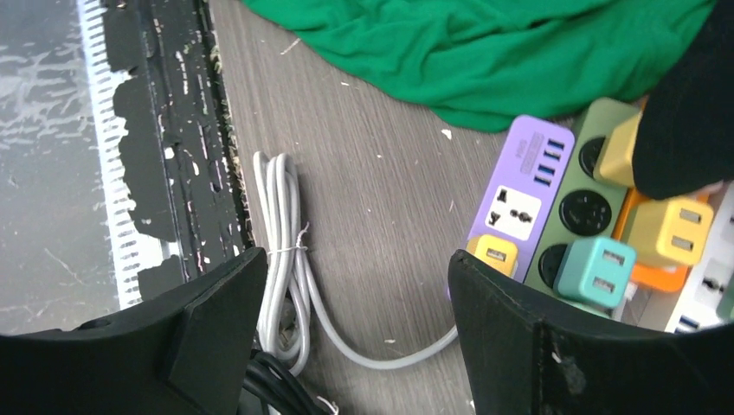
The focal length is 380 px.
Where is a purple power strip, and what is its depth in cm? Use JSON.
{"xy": [521, 192], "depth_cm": 28.5}
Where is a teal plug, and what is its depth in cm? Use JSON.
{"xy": [597, 263], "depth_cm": 22.6}
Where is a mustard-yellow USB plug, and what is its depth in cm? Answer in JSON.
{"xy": [495, 251], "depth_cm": 23.5}
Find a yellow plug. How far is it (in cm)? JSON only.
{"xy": [668, 224], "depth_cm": 22.5}
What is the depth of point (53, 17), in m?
0.403
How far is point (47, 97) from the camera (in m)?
0.387
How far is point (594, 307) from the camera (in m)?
0.229
